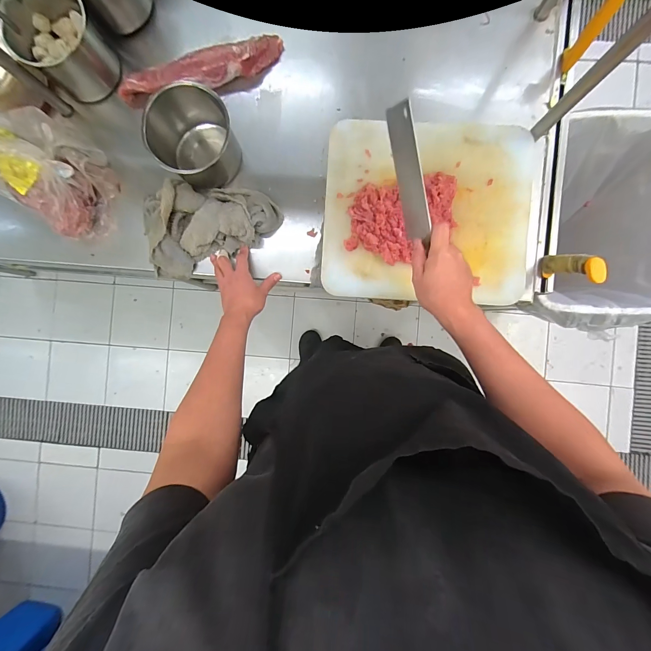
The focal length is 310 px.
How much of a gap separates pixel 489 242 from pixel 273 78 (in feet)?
1.829

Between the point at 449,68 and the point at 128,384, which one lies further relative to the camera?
the point at 128,384

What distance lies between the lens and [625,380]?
138.1 cm

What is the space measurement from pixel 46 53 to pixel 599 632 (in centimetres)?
107.3

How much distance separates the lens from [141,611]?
0.541 feet

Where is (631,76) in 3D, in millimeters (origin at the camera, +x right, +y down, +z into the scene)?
(1343, -1092, 1354)

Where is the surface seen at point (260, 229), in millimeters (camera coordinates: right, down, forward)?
(-129, -191, 614)

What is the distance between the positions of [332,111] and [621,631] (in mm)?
768

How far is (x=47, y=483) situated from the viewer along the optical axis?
1.487m

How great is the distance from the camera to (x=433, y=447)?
170mm

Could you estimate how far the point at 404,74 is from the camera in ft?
2.092

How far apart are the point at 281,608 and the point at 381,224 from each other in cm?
55.8

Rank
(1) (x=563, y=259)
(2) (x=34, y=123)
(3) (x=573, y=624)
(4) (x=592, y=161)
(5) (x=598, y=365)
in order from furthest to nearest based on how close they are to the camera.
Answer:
(5) (x=598, y=365) > (4) (x=592, y=161) > (2) (x=34, y=123) > (1) (x=563, y=259) > (3) (x=573, y=624)

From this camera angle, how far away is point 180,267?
644 millimetres

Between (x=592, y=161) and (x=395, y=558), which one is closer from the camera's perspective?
(x=395, y=558)

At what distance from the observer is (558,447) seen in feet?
1.093

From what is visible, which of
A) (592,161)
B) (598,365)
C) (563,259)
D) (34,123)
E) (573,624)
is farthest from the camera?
(598,365)

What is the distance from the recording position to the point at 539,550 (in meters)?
0.169

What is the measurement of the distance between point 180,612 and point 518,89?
0.896 m

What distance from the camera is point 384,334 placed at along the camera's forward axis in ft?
4.760

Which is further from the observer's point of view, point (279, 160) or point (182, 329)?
point (182, 329)

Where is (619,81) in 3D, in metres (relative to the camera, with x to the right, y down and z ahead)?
(1.318, -1.094, 1.384)

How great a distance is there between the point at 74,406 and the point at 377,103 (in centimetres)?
183.4
